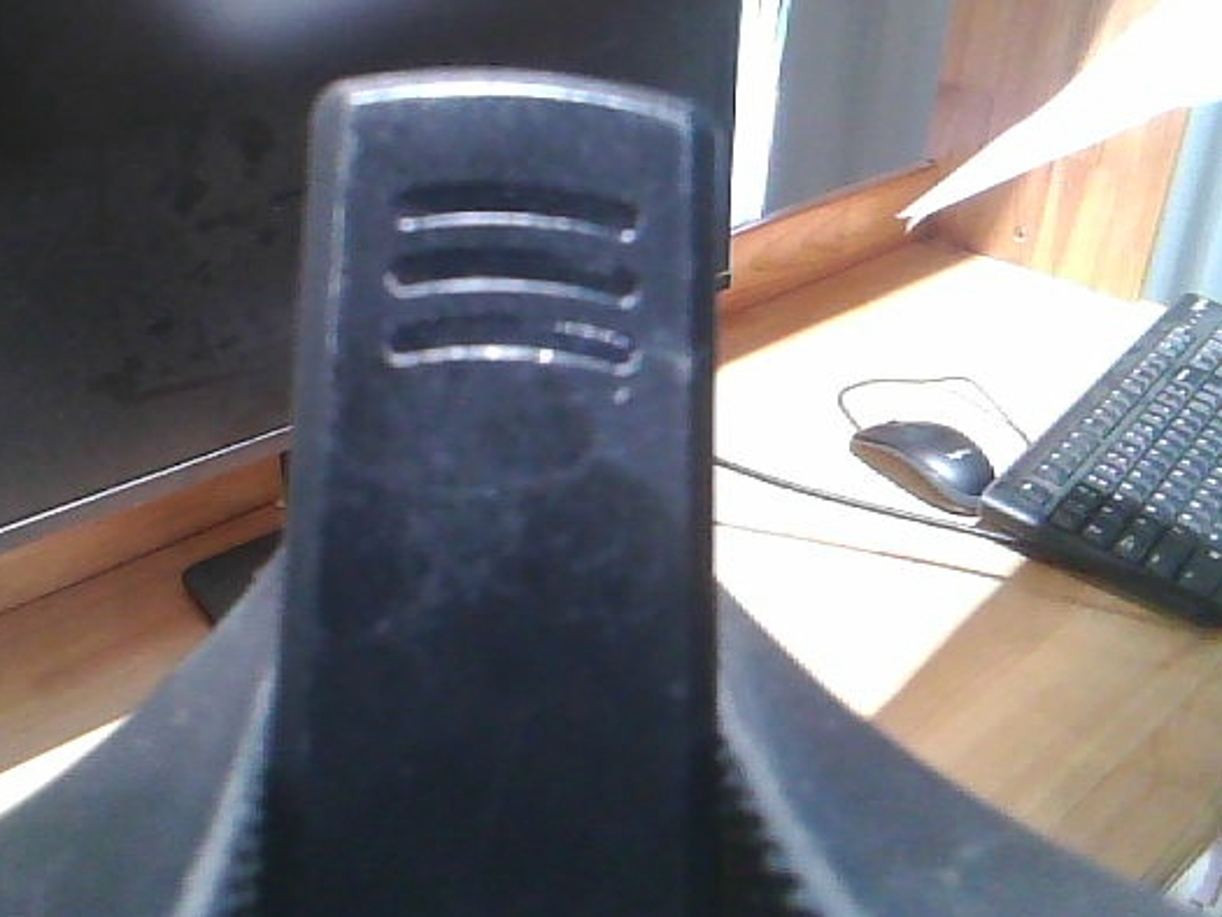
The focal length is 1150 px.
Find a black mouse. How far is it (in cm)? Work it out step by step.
Location: (922, 459)
Endpoints: (875, 427), (983, 491)
Span in pixels = √((983 − 875)² + (491 − 427)²) = 126 px
Actual span ≈ 9.1 cm
Distance from the camera = focal length × actual span / span in pixels = 1150 × 9.1 / 126 = 83.1 cm
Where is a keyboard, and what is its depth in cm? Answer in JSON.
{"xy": [1144, 468], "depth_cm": 77.2}
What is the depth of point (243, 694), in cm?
8.4
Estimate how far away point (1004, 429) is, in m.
0.887
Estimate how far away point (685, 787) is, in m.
0.072
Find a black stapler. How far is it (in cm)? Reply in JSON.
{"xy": [510, 399], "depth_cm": 8.0}
